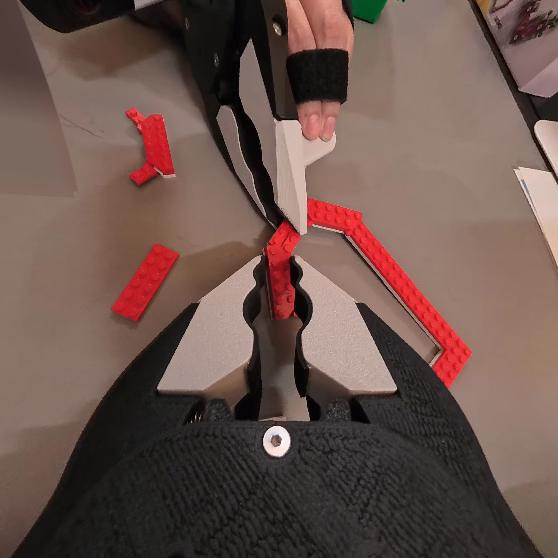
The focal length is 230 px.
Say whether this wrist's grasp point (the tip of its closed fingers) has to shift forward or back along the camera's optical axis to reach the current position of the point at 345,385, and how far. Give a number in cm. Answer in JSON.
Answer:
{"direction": "back", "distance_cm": 8.8}

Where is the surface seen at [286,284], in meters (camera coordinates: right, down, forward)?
(0.005, 0.004, 0.151)

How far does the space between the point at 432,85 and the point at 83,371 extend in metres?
0.43

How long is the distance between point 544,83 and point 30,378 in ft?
1.95

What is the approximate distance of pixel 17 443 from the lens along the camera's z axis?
4.48 inches

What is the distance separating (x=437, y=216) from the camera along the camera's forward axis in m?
0.22

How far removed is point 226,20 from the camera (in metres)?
0.12

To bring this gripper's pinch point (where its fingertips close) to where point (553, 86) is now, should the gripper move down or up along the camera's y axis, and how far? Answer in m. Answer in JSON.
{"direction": "up", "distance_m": 0.240}

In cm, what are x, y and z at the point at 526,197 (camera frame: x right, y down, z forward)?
(26.6, -8.7, 25.2)

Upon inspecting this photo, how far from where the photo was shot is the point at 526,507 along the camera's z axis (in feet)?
0.51

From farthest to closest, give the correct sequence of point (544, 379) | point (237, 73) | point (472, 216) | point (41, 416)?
point (472, 216) → point (544, 379) → point (237, 73) → point (41, 416)

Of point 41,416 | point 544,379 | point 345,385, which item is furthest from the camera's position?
point 544,379

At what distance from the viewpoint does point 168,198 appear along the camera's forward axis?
0.548 feet

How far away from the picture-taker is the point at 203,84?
164 mm

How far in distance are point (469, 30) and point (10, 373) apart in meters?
0.61

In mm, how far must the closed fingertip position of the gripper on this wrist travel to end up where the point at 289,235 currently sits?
19

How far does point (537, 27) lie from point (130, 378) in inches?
21.54

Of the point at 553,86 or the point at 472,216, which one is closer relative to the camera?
the point at 472,216

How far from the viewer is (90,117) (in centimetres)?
17.2

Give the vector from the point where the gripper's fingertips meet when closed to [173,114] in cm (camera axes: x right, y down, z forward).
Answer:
(-8.4, -11.8, 3.5)

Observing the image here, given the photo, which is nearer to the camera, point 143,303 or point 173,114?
point 143,303

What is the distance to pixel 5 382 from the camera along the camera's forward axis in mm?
119

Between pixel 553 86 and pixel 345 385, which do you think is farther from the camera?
pixel 553 86

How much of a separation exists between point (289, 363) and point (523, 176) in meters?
0.33

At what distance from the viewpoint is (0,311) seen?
127mm

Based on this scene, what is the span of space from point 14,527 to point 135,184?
0.618ft

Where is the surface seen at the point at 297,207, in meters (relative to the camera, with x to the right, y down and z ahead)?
(0.012, -0.044, 0.145)
